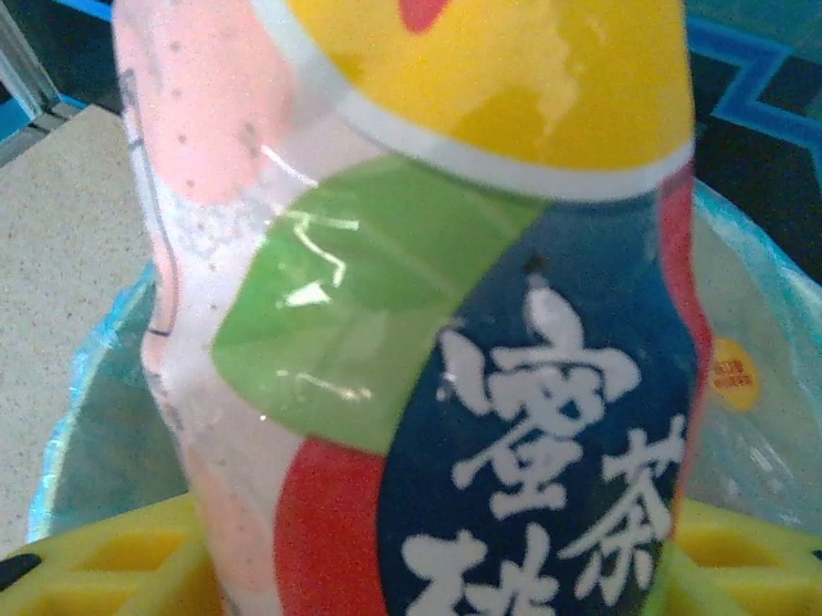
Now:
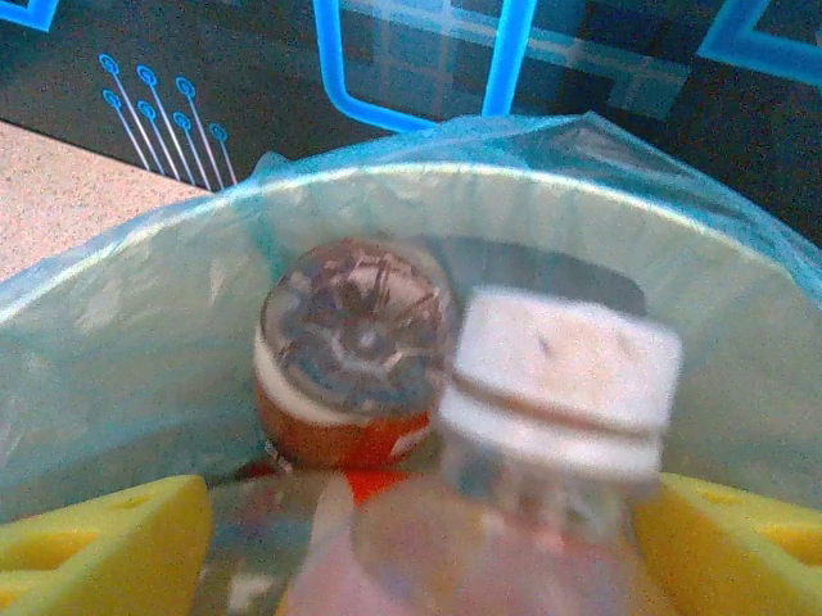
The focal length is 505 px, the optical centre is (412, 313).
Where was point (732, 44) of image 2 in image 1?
[740, 109]
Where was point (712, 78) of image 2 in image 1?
[723, 135]
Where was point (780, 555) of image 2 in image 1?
on the gripper
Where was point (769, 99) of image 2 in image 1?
[769, 155]
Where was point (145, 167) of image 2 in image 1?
hidden
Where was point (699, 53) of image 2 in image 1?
[713, 114]
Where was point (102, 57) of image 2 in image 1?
hidden
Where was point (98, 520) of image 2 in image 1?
on the gripper
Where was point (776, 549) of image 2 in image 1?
on the gripper
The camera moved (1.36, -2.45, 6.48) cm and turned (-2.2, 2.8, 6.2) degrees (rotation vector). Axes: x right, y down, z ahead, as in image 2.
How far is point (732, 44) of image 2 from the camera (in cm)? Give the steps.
Same point in image 1: (740, 109)
Lens distortion: small
With the camera's turn undone = (740, 109) rotated by (2.2, -2.8, -6.2) degrees = (687, 60)
Shift in x = 687 - 732 = -45 px
Pixels from centre = 687 - 412 = 275 px
Depth = (focal length * move right - pixels from centre * move ahead) / shift = (505 * 1.36 - 275 * 6.48) / (-45) = (686.8 - 1782) / (-45) = -1095.2 / (-45) = 24.3 cm
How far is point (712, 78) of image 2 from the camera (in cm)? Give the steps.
Same point in image 1: (723, 135)
Lens distortion: small
With the camera's turn undone = (723, 135) rotated by (2.2, -2.8, -6.2) degrees = (673, 87)
Shift in x = 673 - 712 = -39 px
Pixels from centre = 673 - 412 = 261 px
Depth = (focal length * move right - pixels from centre * move ahead) / shift = (505 * 1.36 - 261 * 6.48) / (-39) = (686.8 - 1691.28) / (-39) = -1004.48 / (-39) = 25.8 cm
